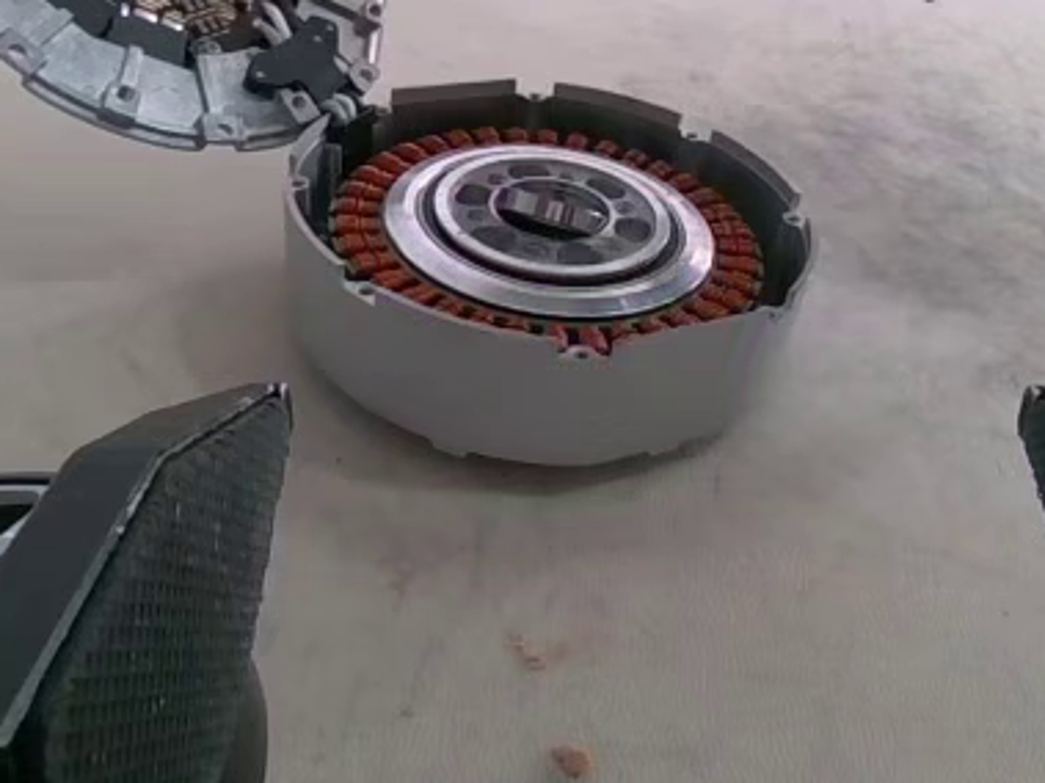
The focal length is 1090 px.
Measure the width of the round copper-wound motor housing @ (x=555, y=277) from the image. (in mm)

Somewhere near 86 millimetres.

